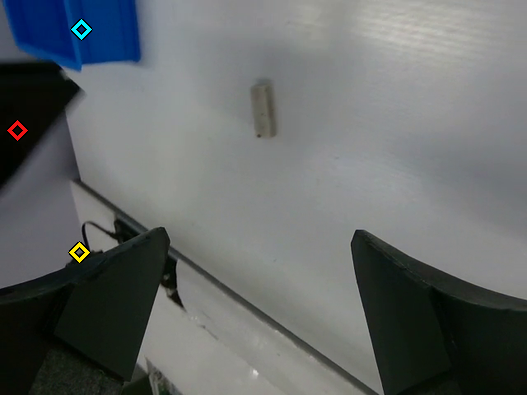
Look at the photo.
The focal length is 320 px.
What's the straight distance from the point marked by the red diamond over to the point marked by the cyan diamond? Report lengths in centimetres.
Around 24.6 cm
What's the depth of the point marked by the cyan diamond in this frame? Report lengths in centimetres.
Around 36.6 cm
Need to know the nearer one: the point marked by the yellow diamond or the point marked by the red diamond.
The point marked by the red diamond
